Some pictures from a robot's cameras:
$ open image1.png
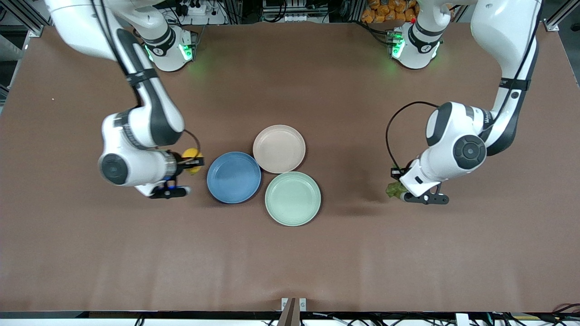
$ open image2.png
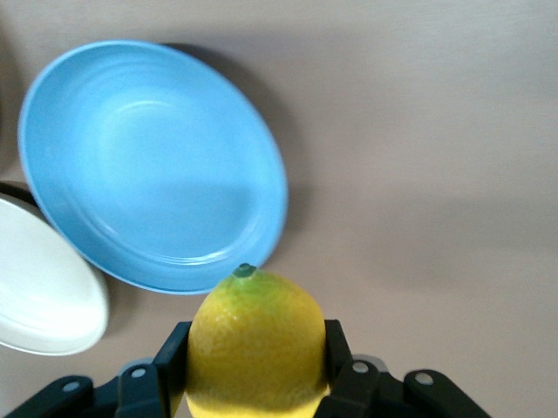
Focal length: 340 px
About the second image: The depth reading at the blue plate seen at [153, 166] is 26.2cm.
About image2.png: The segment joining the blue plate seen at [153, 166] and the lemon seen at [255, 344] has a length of 18.7cm.
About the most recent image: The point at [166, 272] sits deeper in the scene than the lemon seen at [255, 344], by 17.7cm.
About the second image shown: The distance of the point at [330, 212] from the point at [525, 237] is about 14.6cm.
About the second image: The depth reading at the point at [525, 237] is 25.0cm.
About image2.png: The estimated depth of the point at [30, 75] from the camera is 25.2cm.
